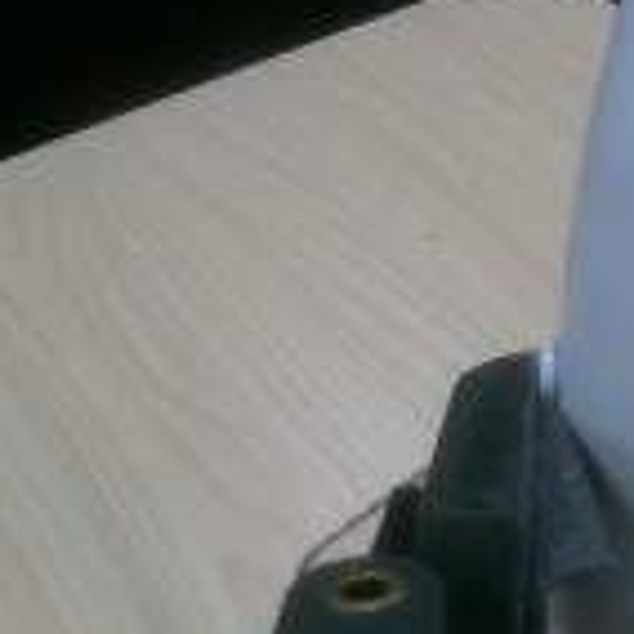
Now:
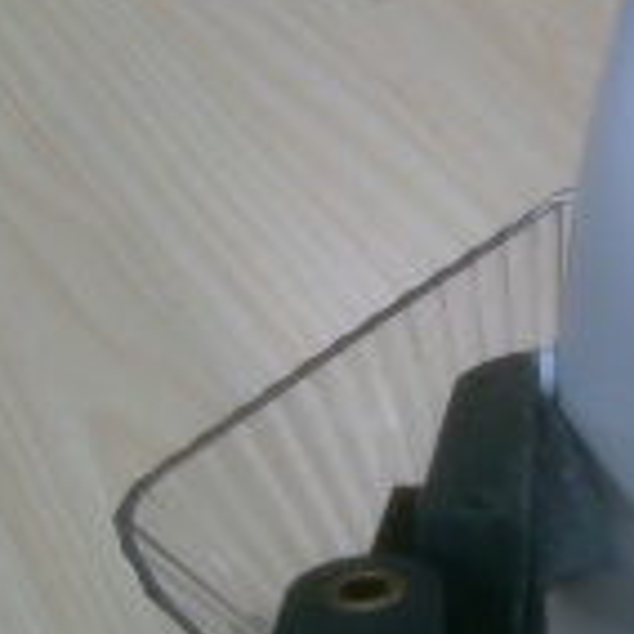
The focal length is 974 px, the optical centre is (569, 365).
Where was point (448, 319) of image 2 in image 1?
hidden
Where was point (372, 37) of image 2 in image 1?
[432, 267]
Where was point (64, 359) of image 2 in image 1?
[201, 516]
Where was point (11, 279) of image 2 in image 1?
[159, 458]
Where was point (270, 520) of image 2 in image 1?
hidden
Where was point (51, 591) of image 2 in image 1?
out of view
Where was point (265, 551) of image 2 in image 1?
out of view
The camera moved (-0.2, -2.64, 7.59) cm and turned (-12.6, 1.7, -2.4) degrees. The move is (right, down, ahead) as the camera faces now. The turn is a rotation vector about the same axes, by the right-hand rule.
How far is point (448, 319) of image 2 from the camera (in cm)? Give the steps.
Match in image 1: hidden, so can't triangulate
Depth by eye ~ 27.8 cm
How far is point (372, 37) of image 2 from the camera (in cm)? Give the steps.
Match in image 1: (432, 267)
Lens distortion: small
With the camera's turn undone = (432, 267) rotated by (12.6, -1.7, 2.4) degrees = (404, 34)
Parallax in x = 404 - 372 = 32 px
Pixels from centre = 404 - 569 = -165 px
Depth = (focal length * move right - pixels from centre * move ahead) / parallax = (974 * (-0.2) - (-165) * 7.59) / 32 = (-194.8 - (-1252.35)) / 32 = 1057.55 / 32 = 33.0 cm
